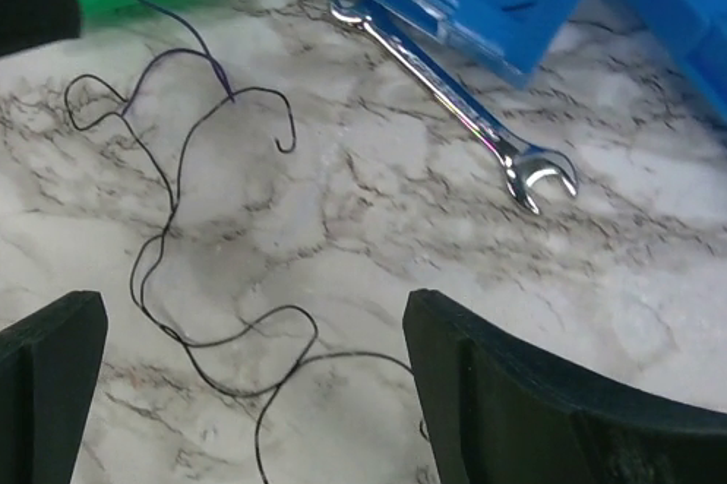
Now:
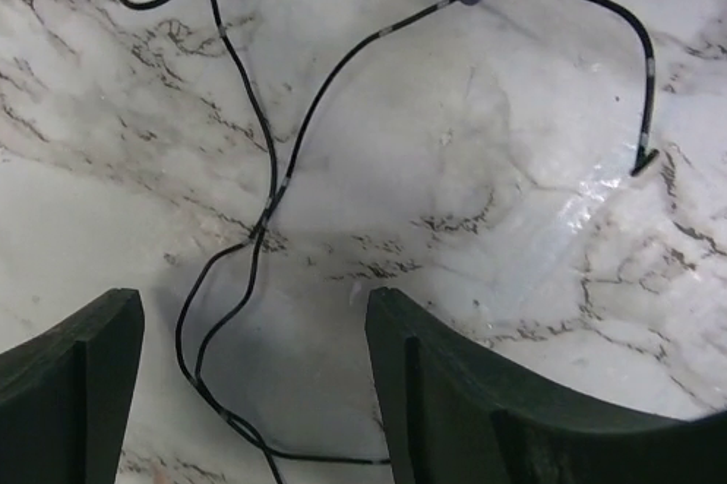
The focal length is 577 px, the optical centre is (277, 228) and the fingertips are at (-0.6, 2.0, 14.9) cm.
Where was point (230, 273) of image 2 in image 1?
[155, 251]
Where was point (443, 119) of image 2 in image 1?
[243, 157]
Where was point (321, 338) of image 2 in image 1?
[204, 277]
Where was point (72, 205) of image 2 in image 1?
[77, 234]
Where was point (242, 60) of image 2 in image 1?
[148, 148]
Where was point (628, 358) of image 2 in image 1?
[353, 257]
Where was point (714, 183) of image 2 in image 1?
[372, 162]
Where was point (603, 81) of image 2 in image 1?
[312, 126]
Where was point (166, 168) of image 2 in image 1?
[121, 207]
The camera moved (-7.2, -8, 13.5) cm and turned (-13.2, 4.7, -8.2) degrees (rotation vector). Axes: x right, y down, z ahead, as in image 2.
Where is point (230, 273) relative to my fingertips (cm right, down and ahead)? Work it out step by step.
Same point in image 1: (155, 251)
Lens distortion: small
Corrected for the turn = (155, 251) rotated by (13.2, -4.7, 8.2) degrees = (109, 94)
Shift in y = 94 - 273 = -179 px
Pixels from centre = 94 - 228 = -134 px
Depth = (focal length * move down - pixels from centre * move ahead) / shift = (577 * (-8) - (-134) * 13.5) / (-179) = (-4616 - (-1809)) / (-179) = -2807 / (-179) = 15.7 cm
Right of the camera = (x - centre x) * depth / focal length = (230 - 277) * 15.7 / 577 = -1.3 cm
Down from the camera = (y - centre y) * depth / focal length = (273 - 228) * 15.7 / 577 = 1.2 cm
From the fingertips = (right, down, depth) - fingertips = (-1.3, 1.2, 15.7) - (-0.6, 2.0, 14.9) = (-0.7, -0.8, 0.8) cm
If I closed now, would that point be between the fingertips? maybe
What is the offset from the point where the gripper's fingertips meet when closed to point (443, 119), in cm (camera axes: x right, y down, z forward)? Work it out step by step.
Same point in image 1: (243, 157)
Lens distortion: small
Corrected for the turn = (243, 157) rotated by (13.2, -4.7, 8.2) degrees = (213, 7)
Shift in x = 213 - 443 = -230 px
Pixels from centre = 213 - 277 = -64 px
Depth = (focal length * move right - pixels from centre * move ahead) / shift = (577 * (-7.2) - (-64) * 13.5) / (-230) = (-4154.4 - (-864)) / (-230) = -3290.4 / (-230) = 14.3 cm
Right of the camera = (x - centre x) * depth / focal length = (443 - 277) * 14.3 / 577 = 4.1 cm
Down from the camera = (y - centre y) * depth / focal length = (119 - 228) * 14.3 / 577 = -2.7 cm
From the fingertips = (right, down, depth) - fingertips = (4.1, -2.7, 14.3) - (-0.6, 2.0, 14.9) = (4.7, -4.7, -0.6) cm
If I closed now, would that point be between the fingertips? no
